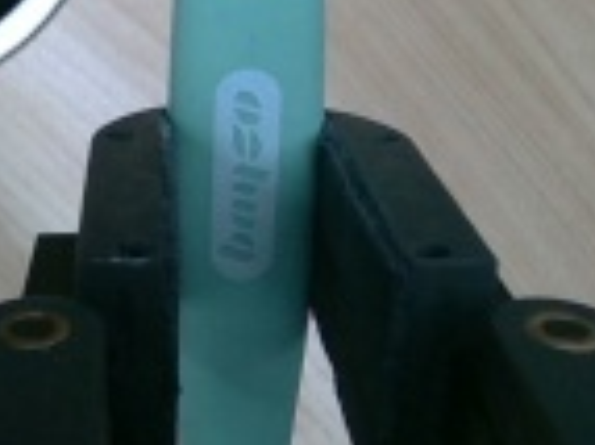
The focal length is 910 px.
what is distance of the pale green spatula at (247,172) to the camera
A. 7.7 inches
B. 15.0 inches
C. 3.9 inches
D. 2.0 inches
C.
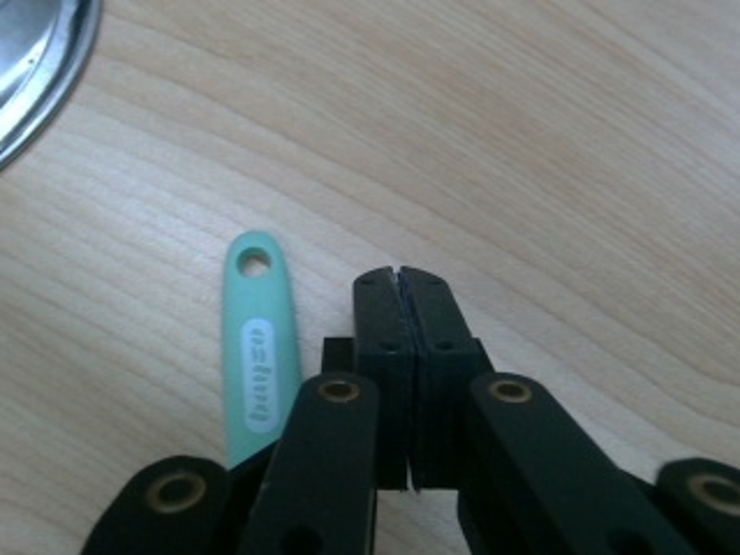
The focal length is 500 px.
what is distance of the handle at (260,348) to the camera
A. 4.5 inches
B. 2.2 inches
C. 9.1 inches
A.
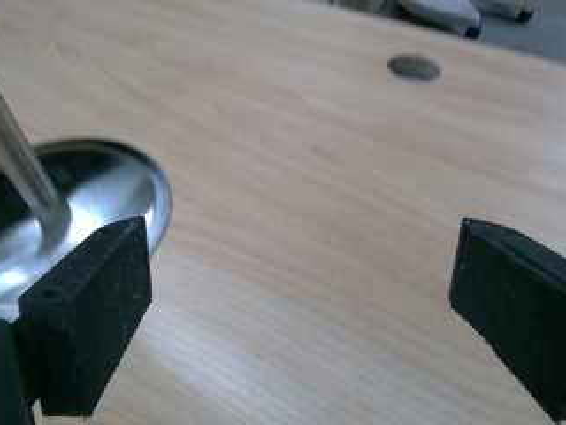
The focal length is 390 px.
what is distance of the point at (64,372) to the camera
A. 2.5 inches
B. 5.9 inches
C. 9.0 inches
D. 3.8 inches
A.
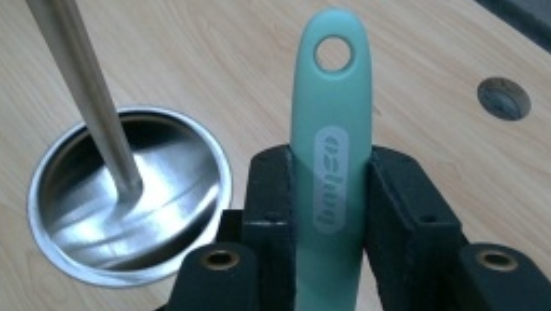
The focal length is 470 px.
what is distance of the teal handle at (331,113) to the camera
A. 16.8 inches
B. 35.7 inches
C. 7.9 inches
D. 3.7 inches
D.
